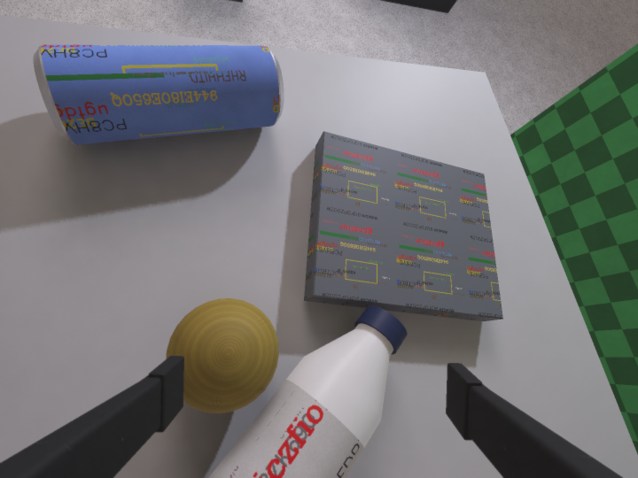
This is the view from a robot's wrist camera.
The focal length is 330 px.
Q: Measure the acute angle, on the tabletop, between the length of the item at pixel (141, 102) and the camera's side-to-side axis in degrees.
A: Roughly 20°.
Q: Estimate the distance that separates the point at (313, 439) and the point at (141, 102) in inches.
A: Roughly 7.9 inches.
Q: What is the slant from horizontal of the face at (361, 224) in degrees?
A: Roughly 0°.
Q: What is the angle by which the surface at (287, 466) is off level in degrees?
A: Roughly 18°.
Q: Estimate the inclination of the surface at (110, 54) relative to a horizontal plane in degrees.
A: Roughly 11°.
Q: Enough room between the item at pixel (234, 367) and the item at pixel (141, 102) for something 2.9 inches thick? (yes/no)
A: Yes.
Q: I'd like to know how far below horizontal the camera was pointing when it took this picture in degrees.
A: Roughly 64°.
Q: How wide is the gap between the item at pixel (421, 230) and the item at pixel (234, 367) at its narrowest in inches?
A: Roughly 1.3 inches.
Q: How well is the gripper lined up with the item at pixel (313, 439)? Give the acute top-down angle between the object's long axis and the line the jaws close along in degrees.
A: Roughly 51°.
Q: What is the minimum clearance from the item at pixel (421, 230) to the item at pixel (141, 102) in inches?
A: Roughly 1.3 inches.
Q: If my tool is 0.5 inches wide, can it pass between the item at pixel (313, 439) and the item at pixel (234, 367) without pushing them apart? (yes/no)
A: No.
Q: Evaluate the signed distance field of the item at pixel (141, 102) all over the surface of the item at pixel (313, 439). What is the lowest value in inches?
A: Roughly 5.7 inches.
